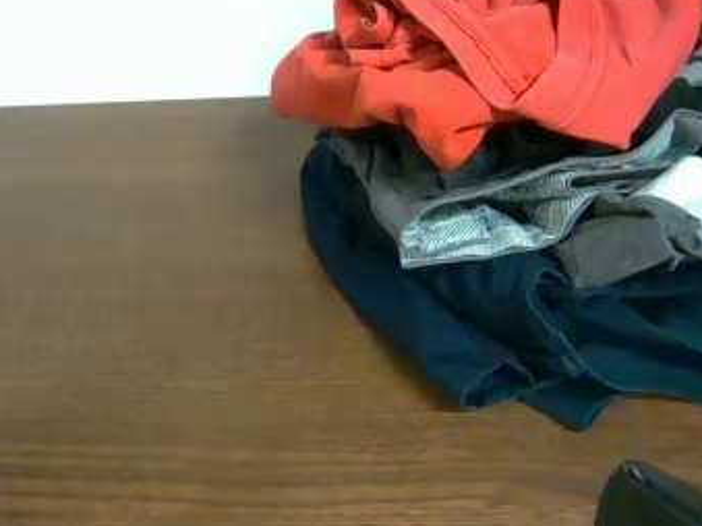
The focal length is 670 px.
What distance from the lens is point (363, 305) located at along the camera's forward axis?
363mm

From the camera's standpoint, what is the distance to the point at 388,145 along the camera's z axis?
35.9 cm

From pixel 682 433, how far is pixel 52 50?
1.788 feet

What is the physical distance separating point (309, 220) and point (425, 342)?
14.0 cm

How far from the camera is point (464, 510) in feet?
0.910

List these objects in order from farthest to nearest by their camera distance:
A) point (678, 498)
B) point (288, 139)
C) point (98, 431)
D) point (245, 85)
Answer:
point (245, 85), point (288, 139), point (98, 431), point (678, 498)

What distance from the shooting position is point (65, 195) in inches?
18.32

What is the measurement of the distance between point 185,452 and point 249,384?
0.048 m

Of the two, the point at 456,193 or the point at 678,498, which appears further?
the point at 456,193

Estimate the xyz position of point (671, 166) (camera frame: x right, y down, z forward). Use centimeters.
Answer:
(14.0, -4.3, 30.6)

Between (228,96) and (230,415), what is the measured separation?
14.66 inches

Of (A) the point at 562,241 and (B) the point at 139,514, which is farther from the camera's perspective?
(A) the point at 562,241

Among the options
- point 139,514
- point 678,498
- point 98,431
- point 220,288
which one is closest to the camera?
point 678,498

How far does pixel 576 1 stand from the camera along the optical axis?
1.059 ft

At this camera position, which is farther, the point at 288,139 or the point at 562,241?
the point at 288,139

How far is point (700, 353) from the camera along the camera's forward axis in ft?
1.034

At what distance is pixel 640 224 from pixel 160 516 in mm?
237

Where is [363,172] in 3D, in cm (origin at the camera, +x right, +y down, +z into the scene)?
(0.6, -5.0, 37.2)

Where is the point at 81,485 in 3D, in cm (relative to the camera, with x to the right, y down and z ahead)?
(-11.5, 9.5, 27.9)

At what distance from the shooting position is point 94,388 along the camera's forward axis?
0.323 metres

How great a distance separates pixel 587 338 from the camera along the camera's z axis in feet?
1.046

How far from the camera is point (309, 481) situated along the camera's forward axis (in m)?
0.286

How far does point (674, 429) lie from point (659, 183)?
0.110m
